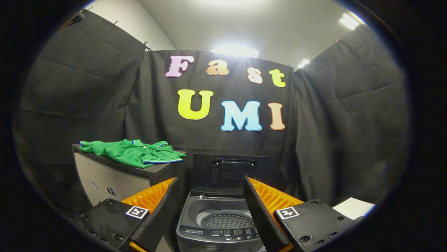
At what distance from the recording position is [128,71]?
943 mm

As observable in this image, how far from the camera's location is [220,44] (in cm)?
220.5

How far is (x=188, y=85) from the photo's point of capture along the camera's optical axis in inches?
46.79

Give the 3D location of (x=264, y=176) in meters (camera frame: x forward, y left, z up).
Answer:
(0.533, -0.182, -0.253)

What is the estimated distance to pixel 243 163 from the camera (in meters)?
0.531

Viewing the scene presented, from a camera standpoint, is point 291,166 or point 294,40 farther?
point 294,40

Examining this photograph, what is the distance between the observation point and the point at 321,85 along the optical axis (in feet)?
3.039

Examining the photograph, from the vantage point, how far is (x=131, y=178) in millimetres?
247

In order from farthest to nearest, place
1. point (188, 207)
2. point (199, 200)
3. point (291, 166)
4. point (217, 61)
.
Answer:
point (217, 61) → point (291, 166) → point (199, 200) → point (188, 207)

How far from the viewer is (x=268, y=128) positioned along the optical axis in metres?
1.169

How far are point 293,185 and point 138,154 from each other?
1251 mm

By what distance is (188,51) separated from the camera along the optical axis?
1245 mm

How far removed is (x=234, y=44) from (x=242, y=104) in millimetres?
1934

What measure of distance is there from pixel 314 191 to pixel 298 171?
0.272 m

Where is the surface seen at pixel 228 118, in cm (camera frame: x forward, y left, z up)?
(115.2, -4.4, 6.7)

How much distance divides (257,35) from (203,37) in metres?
1.040

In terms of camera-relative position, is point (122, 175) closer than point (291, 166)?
Yes

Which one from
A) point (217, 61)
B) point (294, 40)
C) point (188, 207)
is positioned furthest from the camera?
point (294, 40)

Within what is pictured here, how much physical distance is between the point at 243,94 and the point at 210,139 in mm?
563

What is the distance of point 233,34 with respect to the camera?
75.38 inches

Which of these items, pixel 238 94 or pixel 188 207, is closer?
pixel 188 207

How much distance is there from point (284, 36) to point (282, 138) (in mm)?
2177

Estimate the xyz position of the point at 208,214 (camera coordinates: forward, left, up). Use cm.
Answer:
(45.1, 5.7, -43.8)
